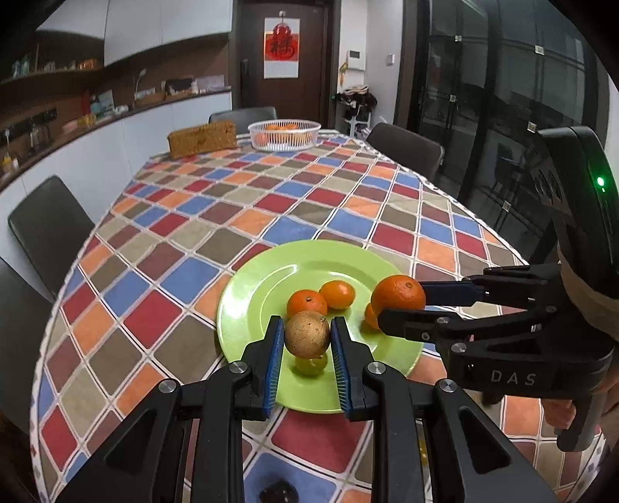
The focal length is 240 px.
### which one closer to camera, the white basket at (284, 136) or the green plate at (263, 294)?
The green plate.

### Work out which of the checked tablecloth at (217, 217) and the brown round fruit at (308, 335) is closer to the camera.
The brown round fruit.

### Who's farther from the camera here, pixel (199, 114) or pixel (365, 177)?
Pixel (199, 114).

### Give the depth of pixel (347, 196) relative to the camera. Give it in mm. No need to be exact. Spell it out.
Four hundred seventy-three millimetres.

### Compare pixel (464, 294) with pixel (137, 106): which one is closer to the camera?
Pixel (464, 294).

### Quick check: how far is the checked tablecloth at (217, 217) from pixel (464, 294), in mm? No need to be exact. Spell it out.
Three hundred ninety-two millimetres.

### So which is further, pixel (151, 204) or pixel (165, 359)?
Pixel (151, 204).

